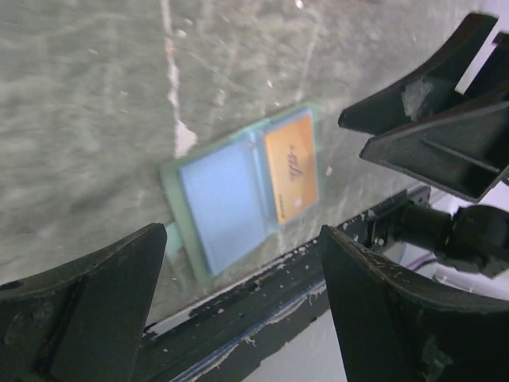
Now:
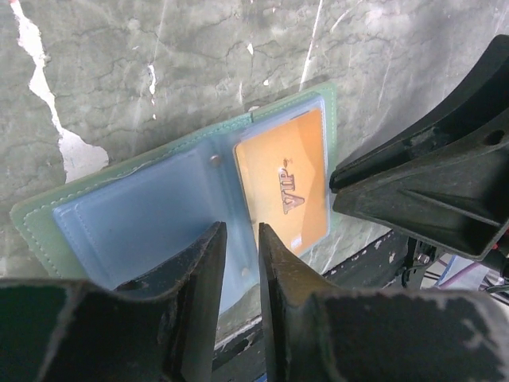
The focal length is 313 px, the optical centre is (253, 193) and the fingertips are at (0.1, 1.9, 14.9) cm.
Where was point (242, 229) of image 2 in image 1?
[266, 191]
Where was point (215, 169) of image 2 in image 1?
[252, 151]
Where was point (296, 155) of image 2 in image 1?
[297, 143]
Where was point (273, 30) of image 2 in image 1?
[282, 74]
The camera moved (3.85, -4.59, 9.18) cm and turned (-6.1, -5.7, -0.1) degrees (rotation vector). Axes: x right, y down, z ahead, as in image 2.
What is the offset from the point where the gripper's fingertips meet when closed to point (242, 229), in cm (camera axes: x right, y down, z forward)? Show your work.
In image 1: (266, 191)
Lens distortion: small
Corrected for the turn = (266, 191) rotated by (6.1, 5.7, 0.1) degrees = (298, 157)
Disparity in y = 157 − 229 = -72 px
Pixels from centre = 157 − 193 = -36 px
Depth = (focal length × move down − pixels from centre × move ahead) ÷ disparity = (313 × (-4.59) − (-36) × 9.18) ÷ (-72) = (-1436.67 − (-330.48)) ÷ (-72) = -1106.19 ÷ (-72) = 15.4 cm
Right of the camera = (x − centre x) × depth ÷ focal length = (242 − 253) × 15.4 ÷ 313 = -0.5 cm
Down from the camera = (y − centre y) × depth ÷ focal length = (229 − 193) × 15.4 ÷ 313 = 1.8 cm
Offset = (right, down, depth) − fingertips = (-0.5, 1.8, 15.4) − (0.1, 1.9, 14.9) = (-0.6, -0.1, 0.5) cm
Between the fingers? yes
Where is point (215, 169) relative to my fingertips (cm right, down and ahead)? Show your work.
In image 1: (252, 151)
Lens distortion: small
Corrected for the turn = (252, 151) rotated by (6.1, 5.7, 0.1) degrees = (284, 116)
Disparity in x = 284 − 215 = 69 px
Pixels from centre = 284 − 253 = 31 px
Depth = (focal length × move right − pixels from centre × move ahead) ÷ disparity = (313 × 3.85 − 31 × 9.18) ÷ 69 = (1205.05 − 284.58) ÷ 69 = 920.47 ÷ 69 = 13.3 cm
Right of the camera = (x − centre x) × depth ÷ focal length = (215 − 253) × 13.3 ÷ 313 = -1.6 cm
Down from the camera = (y − centre y) × depth ÷ focal length = (169 − 193) × 13.3 ÷ 313 = -1.0 cm
Offset = (right, down, depth) − fingertips = (-1.6, -1.0, 13.3) − (0.1, 1.9, 14.9) = (-1.7, -2.9, -1.6) cm
Between the fingers? no
